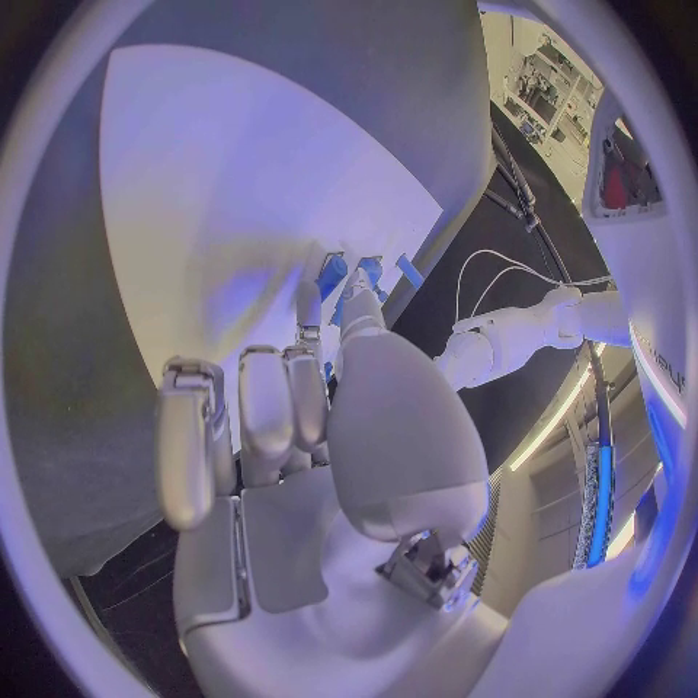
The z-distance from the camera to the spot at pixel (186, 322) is 8.3 centimetres.
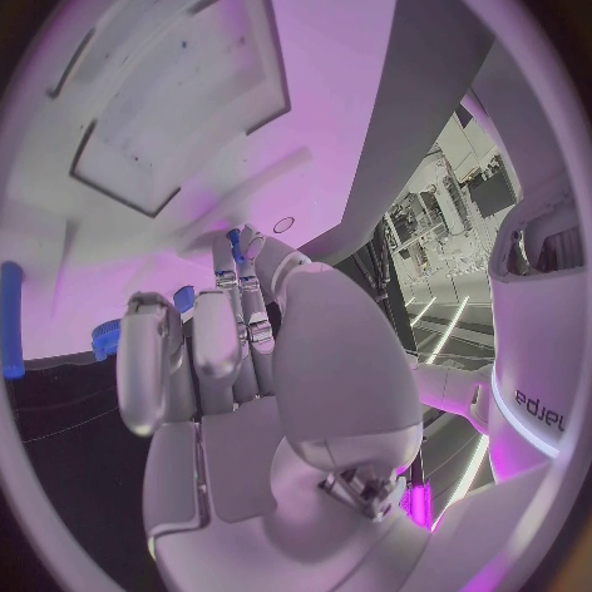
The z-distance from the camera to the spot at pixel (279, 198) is 12.1 centimetres.
